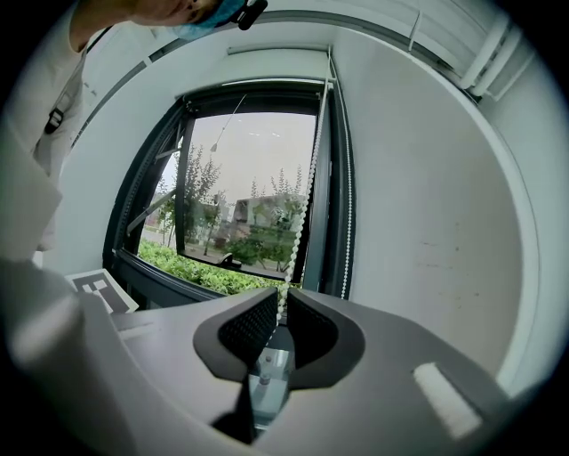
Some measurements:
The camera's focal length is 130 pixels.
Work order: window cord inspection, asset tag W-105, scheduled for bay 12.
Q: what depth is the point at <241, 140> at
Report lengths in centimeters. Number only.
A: 51.9
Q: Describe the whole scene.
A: A fisheye view looks past a gripper with dark, textured jaws toward a dark-framed window in a pale room. A beaded cord hangs in front of the window, and green bushes and small trees can be seen outside. Part of a person in light clothing and a blue head covering shows at the upper left.
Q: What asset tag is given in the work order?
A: The asset tag is W-105.
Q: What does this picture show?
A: It shows a gripper held up to a white beaded cord in front of a window that looks out on greenery.
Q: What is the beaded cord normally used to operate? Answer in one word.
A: Blind
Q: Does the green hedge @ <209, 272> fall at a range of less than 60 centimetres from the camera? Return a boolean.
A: false
